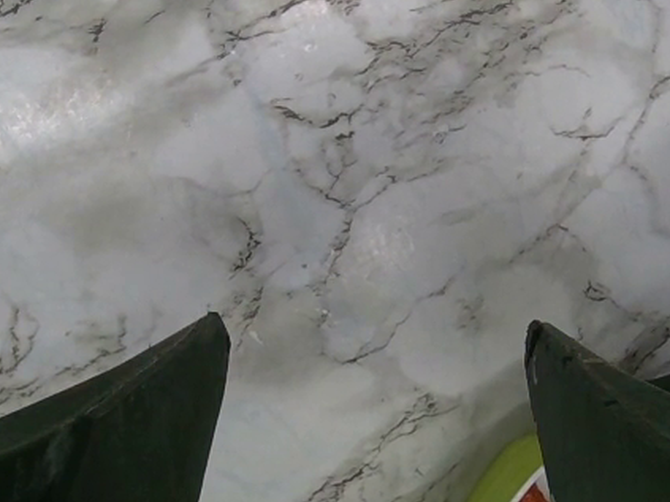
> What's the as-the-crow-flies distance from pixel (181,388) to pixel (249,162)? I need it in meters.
Approx. 0.111 m
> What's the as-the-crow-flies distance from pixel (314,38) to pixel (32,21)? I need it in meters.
Approx. 0.086 m
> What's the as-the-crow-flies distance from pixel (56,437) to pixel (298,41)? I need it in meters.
Approx. 0.163 m
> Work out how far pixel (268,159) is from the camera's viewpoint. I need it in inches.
Approx. 8.7 in
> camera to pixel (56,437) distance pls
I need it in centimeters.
Approx. 8.5 cm
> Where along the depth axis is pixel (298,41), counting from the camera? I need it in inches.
Approx. 8.4 in
